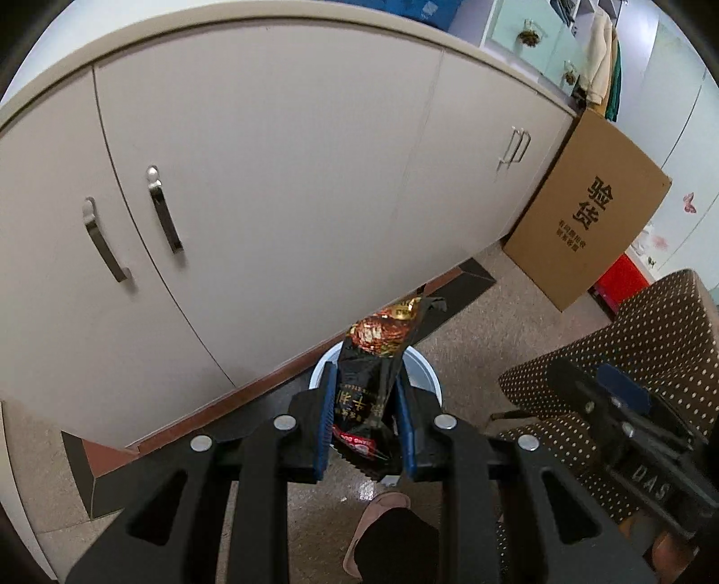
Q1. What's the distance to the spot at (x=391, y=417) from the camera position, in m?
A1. Its depth is about 0.102 meters.

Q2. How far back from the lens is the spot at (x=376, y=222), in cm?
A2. The spot at (x=376, y=222) sits about 45.6 centimeters away.

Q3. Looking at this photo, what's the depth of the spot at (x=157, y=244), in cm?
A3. I'd say 22.3 centimeters.

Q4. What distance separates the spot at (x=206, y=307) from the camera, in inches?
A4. It's roughly 13.5 inches from the lens.

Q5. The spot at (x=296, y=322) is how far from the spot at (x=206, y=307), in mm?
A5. The distance is about 224 millimeters.

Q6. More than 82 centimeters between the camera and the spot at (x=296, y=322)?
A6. No

